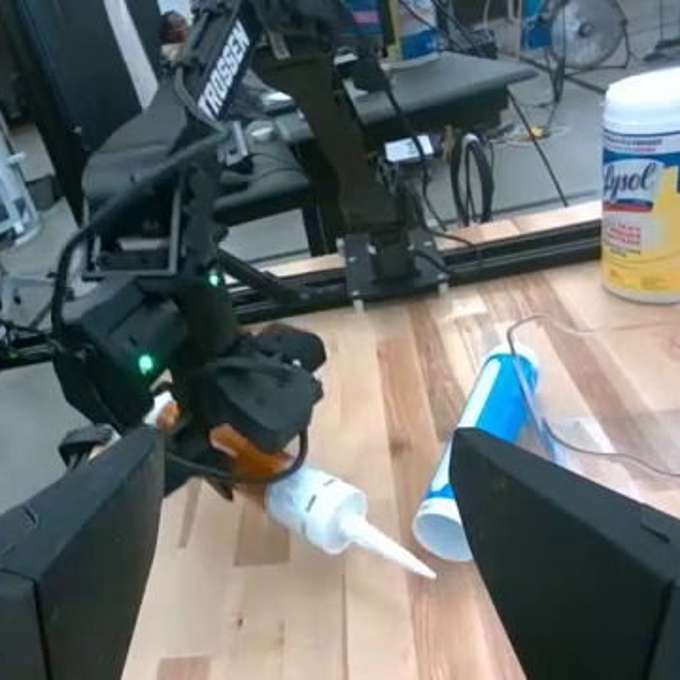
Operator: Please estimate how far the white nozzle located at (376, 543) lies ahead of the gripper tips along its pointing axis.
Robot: It's 244 millimeters.
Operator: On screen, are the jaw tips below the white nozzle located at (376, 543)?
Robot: No.
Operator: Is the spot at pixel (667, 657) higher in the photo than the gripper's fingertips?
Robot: No.
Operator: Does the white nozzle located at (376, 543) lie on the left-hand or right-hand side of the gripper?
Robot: Right, judging by the image.
